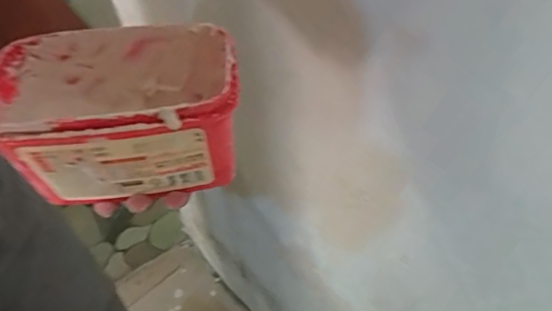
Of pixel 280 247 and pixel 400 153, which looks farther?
pixel 280 247

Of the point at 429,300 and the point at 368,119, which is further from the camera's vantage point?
the point at 429,300

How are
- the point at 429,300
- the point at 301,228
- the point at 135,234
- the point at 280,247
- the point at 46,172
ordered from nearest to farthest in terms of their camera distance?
the point at 46,172 → the point at 429,300 → the point at 301,228 → the point at 280,247 → the point at 135,234

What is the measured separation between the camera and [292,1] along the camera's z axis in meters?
0.430

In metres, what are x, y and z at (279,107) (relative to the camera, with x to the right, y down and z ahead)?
(0.007, -0.062, 0.548)

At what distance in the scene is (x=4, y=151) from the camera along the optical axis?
0.895 feet

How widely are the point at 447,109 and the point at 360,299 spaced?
38.1 centimetres

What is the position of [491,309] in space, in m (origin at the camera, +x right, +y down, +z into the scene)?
(0.216, 0.153, 0.409)

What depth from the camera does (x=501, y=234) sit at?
352 millimetres

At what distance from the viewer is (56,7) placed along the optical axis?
38.6 cm

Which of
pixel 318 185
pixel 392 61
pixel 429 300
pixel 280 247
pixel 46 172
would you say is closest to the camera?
pixel 46 172

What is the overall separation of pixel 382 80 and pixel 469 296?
24.4cm

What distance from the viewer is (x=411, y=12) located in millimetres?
312

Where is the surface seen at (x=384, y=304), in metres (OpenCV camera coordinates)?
(0.150, 0.203, 0.575)

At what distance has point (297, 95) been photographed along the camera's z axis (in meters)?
0.493

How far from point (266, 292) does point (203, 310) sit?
0.356 meters

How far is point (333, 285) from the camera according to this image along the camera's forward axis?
0.669m

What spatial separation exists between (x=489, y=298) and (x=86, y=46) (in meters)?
0.419

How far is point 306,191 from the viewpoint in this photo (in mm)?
602

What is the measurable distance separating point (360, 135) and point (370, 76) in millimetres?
75

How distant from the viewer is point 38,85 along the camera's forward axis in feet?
1.095

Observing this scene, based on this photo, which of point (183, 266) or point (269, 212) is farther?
point (183, 266)

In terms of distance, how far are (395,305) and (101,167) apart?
427mm
